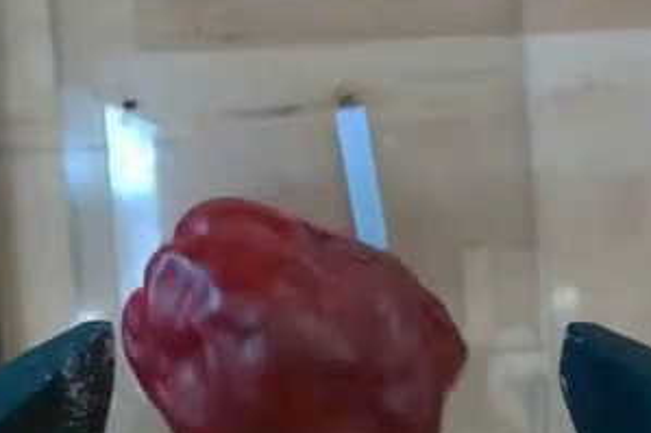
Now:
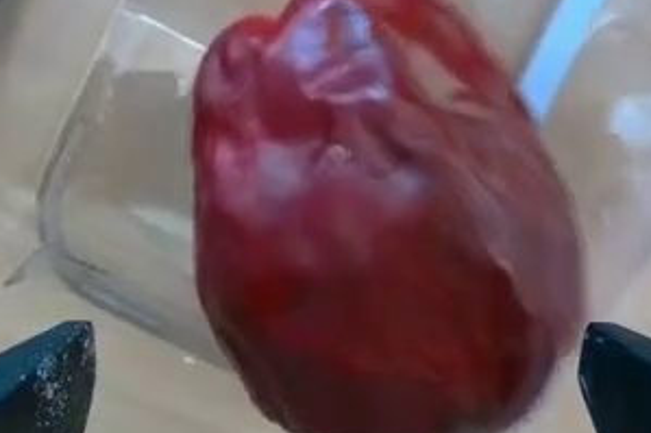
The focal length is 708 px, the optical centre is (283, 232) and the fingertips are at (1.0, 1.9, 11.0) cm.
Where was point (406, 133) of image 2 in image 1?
[240, 315]
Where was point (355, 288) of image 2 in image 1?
[271, 426]
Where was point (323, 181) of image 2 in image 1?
[216, 373]
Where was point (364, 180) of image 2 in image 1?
[234, 358]
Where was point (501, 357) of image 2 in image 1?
[384, 416]
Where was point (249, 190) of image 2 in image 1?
[184, 404]
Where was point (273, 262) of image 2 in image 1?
out of view
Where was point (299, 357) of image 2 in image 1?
out of view
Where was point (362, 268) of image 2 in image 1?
[267, 412]
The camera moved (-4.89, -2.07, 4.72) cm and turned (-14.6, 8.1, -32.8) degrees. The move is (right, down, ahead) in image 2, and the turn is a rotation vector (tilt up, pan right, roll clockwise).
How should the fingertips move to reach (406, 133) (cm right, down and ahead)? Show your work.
In image 1: (240, 315)
Lens distortion: small
Corrected for the turn = (240, 315) rotated by (14.6, -8.1, 32.8) degrees = (154, 76)
Disparity in x = 154 - 406 = -252 px
Pixels from centre = 154 - 283 = -129 px
Depth = (focal length * move right - pixels from centre * move ahead) / disparity = (708 * (-4.89) - (-129) * 4.72) / (-252) = (-3462.12 - (-608.88)) / (-252) = -2853.24 / (-252) = 11.3 cm
Right of the camera = (x - centre x) * depth / focal length = (406 - 283) * 11.3 / 708 = 2.0 cm
Down from the camera = (y - centre y) * depth / focal length = (133 - 232) * 11.3 / 708 = -1.6 cm
Offset = (right, down, depth) - fingertips = (2.0, -1.6, 11.3) - (1.0, 1.9, 11.0) = (1.0, -3.5, 0.3) cm
Would closing now pinch that exact spot? no
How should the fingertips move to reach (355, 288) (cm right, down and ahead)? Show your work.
In image 1: (271, 426)
Lens distortion: small
Corrected for the turn = (271, 426) rotated by (14.6, -8.1, 32.8) degrees = (124, 188)
Disparity in x = 124 - 355 = -231 px
Pixels from centre = 124 - 283 = -159 px
Depth = (focal length * move right - pixels from centre * move ahead) / disparity = (708 * (-4.89) - (-159) * 4.72) / (-231) = (-3462.12 - (-750.48)) / (-231) = -2711.64 / (-231) = 11.7 cm
Right of the camera = (x - centre x) * depth / focal length = (355 - 283) * 11.7 / 708 = 1.2 cm
Down from the camera = (y - centre y) * depth / focal length = (288 - 232) * 11.7 / 708 = 0.9 cm
Offset = (right, down, depth) - fingertips = (1.2, 0.9, 11.7) - (1.0, 1.9, 11.0) = (0.2, -1.0, 0.7) cm
Would closing now pinch that exact spot? maybe
